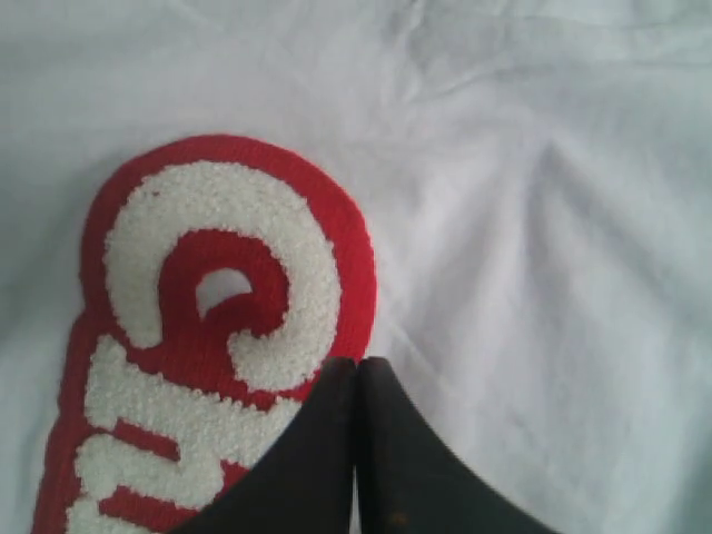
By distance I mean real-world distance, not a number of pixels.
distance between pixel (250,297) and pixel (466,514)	101 millimetres
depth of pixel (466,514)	64 millimetres
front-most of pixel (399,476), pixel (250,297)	pixel (399,476)
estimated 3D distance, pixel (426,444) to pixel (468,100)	96 millimetres
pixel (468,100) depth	147 millimetres
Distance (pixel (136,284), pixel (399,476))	112 millimetres
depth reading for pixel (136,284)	159 millimetres
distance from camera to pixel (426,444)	82 millimetres
